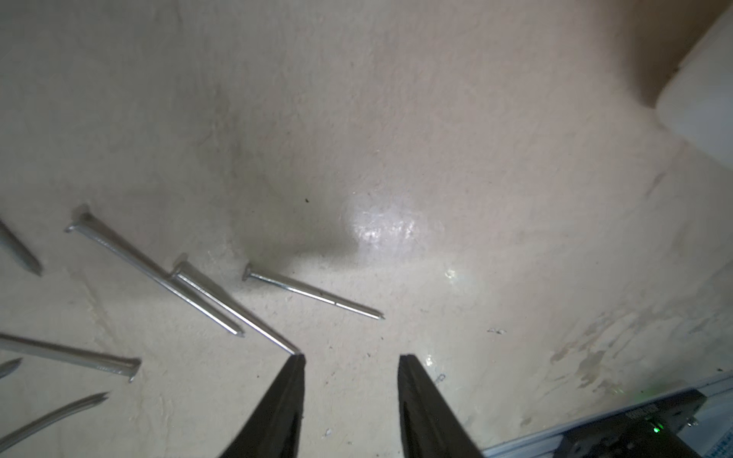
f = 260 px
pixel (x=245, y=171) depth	9.2 centimeters
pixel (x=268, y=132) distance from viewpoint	8.9 centimeters
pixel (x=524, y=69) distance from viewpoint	10.1 centimeters
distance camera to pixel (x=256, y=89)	8.3 centimeters
